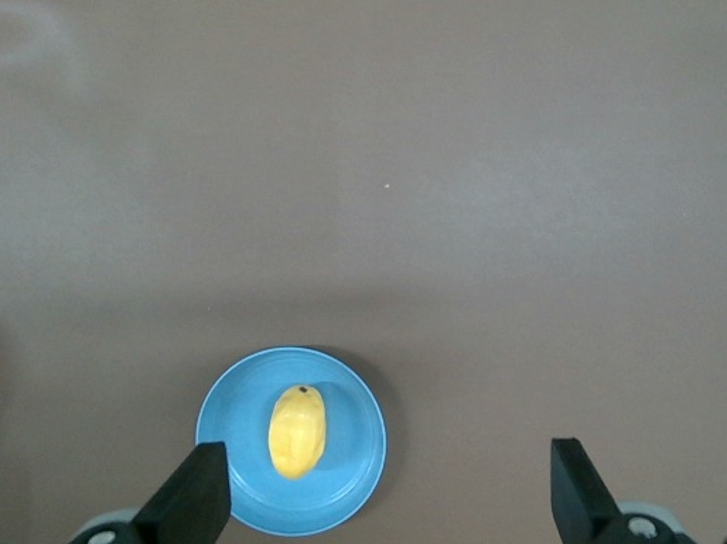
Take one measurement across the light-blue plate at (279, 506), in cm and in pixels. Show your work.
Real size ~ 19.8 cm
Edges: (253, 354), (337, 525)
Apparent size = sqrt((337 - 253)**2 + (525 - 354)**2) = 191 px
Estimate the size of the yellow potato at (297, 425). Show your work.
Real size ~ 8.7 cm
Edges: (297, 386), (297, 478)
Apparent size = 478 - 386 = 92 px
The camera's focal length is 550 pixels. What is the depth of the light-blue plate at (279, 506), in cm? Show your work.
Depth = focal length * real size / apparent size = 550 * 19.8 / 191 = 57.0 cm
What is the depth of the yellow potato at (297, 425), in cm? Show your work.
Depth = focal length * real size / apparent size = 550 * 8.7 / 92 = 52.0 cm
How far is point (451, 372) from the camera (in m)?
0.58
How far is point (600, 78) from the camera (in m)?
0.57
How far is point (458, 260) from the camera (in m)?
0.58
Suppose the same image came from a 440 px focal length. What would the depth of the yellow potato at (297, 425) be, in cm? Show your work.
Depth = focal length * real size / apparent size = 440 * 8.7 / 92 = 41.6 cm
